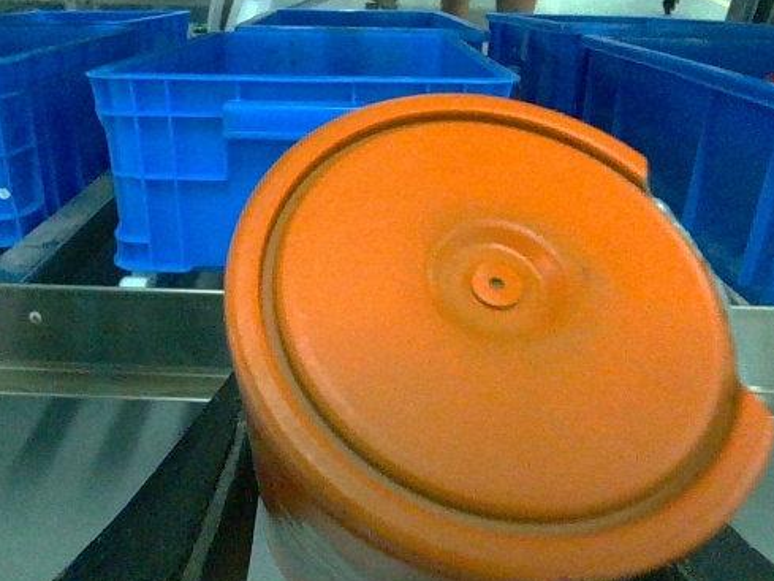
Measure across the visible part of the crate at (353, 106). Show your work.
Real span ≈ 32.5 cm
Opposite edges: (113, 182), (491, 63)
Span in the image = √((491 − 113)² + (182 − 63)²) = 396 px
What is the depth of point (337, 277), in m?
0.062
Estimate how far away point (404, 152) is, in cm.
6.5
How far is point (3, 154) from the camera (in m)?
0.531
